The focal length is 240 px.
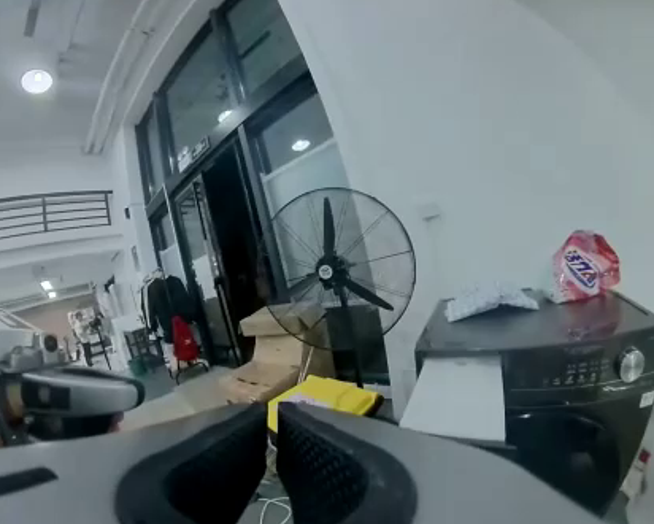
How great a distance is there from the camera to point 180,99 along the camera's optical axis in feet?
8.944

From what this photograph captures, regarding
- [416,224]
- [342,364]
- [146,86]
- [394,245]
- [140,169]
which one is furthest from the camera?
[140,169]

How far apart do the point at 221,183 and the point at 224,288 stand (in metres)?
1.166

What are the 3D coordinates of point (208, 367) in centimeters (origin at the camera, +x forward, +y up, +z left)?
(280.7, -145.3, 159.4)

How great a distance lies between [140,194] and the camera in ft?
10.843

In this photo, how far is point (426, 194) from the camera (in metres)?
1.193

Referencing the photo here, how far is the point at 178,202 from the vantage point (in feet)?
9.416

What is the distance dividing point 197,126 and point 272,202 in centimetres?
168.5

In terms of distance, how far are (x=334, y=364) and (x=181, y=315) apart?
2124 mm

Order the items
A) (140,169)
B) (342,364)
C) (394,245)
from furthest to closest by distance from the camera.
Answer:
(140,169), (342,364), (394,245)

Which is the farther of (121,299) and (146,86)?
(121,299)

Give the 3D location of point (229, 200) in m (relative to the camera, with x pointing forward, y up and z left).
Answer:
(2.337, 0.660, 0.995)

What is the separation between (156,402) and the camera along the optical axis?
1.920 metres

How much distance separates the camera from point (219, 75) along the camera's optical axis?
7.426ft

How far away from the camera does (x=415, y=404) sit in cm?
41.4

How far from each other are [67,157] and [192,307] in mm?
4340

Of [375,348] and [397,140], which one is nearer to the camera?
[397,140]

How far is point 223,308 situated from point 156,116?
3.194 metres

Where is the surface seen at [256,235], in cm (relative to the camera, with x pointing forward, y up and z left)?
(216.7, 25.5, 65.1)

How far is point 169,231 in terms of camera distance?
10.410 feet

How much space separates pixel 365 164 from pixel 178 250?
2.738m

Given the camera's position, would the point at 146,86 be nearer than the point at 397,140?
No

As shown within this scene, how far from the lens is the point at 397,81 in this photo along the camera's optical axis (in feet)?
3.773
